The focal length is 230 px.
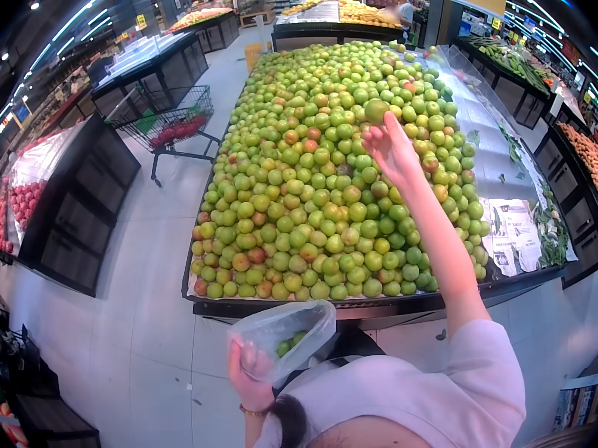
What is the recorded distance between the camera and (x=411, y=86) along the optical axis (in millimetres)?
515

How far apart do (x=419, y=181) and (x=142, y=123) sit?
1.917 meters

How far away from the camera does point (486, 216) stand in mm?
510

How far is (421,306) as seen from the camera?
55.4 centimetres

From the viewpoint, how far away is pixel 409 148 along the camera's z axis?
0.306 meters

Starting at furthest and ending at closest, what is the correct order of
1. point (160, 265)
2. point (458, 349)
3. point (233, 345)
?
point (160, 265), point (233, 345), point (458, 349)

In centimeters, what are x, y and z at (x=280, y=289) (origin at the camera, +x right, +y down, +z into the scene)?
(-4.1, 14.4, 48.8)

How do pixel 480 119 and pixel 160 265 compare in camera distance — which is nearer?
pixel 480 119

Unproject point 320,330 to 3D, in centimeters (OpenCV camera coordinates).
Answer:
(4.3, 21.0, 41.7)

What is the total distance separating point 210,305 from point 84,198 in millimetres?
1830

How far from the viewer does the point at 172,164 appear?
6.440 ft

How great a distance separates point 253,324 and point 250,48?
285.1cm

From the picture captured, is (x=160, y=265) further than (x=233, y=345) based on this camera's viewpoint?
Yes

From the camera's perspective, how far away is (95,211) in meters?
1.416

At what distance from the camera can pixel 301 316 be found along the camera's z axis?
0.464 meters

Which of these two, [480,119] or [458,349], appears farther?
[480,119]

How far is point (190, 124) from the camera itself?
1444 mm

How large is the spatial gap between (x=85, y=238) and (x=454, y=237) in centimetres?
229.0

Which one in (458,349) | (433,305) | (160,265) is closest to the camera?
(458,349)

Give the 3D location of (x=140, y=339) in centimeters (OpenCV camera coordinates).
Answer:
(-114.3, 82.2, 121.0)

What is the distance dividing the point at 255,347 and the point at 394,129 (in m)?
0.372

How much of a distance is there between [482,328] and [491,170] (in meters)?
0.650

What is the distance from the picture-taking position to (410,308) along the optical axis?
0.557 m
